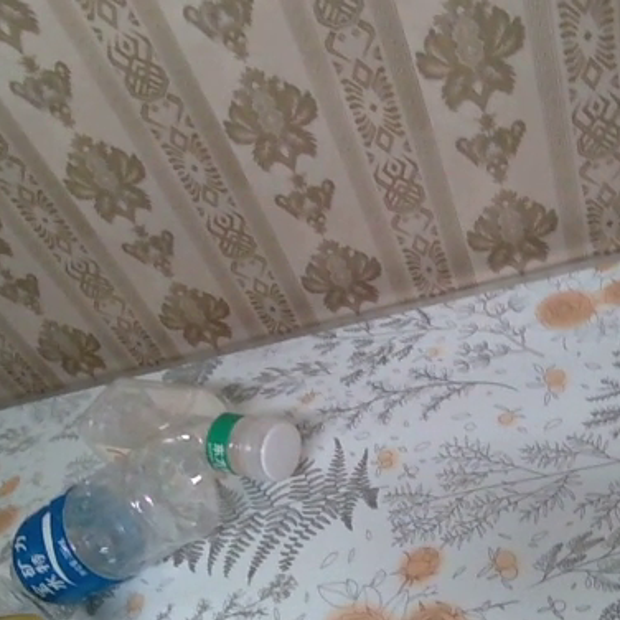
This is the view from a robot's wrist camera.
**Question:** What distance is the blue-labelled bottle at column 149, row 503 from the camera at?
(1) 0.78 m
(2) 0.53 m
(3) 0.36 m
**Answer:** 3

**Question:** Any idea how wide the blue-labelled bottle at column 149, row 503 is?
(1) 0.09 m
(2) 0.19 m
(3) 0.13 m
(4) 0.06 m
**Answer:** 4

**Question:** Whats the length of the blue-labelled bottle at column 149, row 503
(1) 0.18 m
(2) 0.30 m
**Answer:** 1

